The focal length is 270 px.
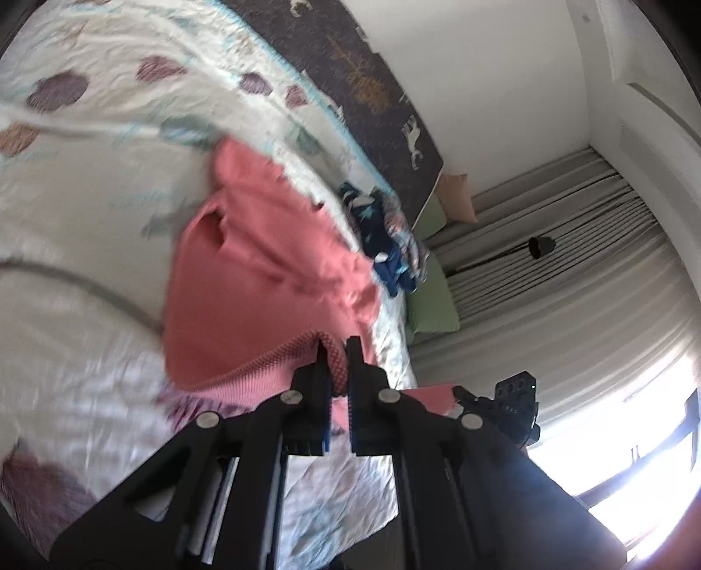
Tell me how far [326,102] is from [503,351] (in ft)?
4.720

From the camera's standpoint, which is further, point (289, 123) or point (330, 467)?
point (289, 123)

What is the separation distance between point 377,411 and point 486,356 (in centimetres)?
148.1

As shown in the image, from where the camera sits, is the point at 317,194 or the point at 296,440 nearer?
the point at 296,440

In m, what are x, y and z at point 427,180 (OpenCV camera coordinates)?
(0.493, -0.535, 1.376)

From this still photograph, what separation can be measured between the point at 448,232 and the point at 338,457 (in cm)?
172.5

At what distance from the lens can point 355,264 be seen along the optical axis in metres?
0.490

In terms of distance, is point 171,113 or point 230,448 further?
point 171,113

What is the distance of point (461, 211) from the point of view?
61.07 inches

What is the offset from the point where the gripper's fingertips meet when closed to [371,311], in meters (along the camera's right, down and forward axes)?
(0.058, 0.027, 0.349)

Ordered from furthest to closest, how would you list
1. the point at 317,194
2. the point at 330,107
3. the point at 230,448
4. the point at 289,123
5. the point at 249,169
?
1. the point at 330,107
2. the point at 289,123
3. the point at 317,194
4. the point at 249,169
5. the point at 230,448

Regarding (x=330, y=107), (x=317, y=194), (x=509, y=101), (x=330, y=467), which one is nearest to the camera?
(x=330, y=467)

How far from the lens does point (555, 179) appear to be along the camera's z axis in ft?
4.440

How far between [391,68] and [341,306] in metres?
1.268

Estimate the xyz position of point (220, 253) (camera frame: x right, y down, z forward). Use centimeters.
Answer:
(-11.3, -2.2, 24.0)

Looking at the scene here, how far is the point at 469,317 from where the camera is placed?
140.3 centimetres

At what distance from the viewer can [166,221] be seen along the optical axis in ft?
0.696

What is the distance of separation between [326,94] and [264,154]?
639 millimetres

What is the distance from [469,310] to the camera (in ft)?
4.657

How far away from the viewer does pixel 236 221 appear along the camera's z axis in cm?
26.6

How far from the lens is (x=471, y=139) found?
4.478ft

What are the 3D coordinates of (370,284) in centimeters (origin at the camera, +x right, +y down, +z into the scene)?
(5.9, 1.5, 50.6)

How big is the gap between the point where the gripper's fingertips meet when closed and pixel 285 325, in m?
0.164

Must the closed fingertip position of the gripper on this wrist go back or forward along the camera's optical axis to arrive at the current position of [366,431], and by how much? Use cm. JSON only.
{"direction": "back", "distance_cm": 6.0}

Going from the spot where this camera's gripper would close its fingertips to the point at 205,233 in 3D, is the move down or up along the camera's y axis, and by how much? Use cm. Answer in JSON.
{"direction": "up", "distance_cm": 7.6}

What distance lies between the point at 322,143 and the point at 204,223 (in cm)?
68.0
